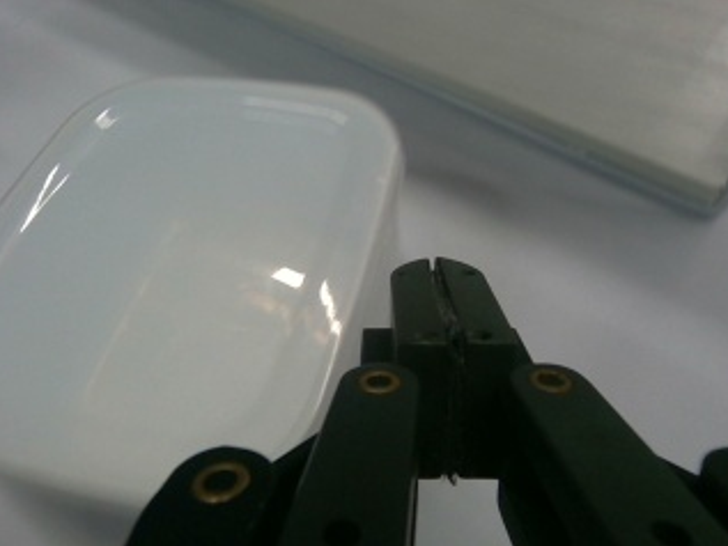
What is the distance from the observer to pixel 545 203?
0.202m

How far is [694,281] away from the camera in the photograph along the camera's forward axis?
0.577 ft

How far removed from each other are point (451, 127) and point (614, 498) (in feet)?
0.669

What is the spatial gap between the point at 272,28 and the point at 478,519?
0.269 metres

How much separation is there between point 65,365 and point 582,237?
0.196 metres

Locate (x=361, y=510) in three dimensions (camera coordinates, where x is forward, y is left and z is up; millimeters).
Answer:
(50, 0, -24)

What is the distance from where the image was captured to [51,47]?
30.5 cm

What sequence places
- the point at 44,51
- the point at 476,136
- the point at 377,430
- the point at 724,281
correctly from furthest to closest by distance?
the point at 44,51
the point at 476,136
the point at 724,281
the point at 377,430

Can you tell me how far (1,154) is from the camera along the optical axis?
0.260m

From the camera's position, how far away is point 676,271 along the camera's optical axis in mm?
179

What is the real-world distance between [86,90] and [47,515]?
21.7 centimetres

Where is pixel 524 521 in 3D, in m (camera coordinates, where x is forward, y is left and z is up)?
(0.069, -0.023, -0.035)

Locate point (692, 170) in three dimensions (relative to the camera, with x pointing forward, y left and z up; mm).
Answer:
(182, -125, 39)

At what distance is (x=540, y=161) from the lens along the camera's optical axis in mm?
213

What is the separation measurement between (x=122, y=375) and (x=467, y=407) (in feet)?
0.468

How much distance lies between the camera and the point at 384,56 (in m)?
0.243

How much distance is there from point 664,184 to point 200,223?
0.182 metres

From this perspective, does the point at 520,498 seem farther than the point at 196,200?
No

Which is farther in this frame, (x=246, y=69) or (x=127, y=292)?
(x=246, y=69)

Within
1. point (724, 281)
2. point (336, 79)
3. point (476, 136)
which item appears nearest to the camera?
point (724, 281)

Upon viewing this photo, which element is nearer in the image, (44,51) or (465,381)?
(465,381)

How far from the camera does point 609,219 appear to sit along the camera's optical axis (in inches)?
7.63

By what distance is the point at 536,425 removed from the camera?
6.2 centimetres
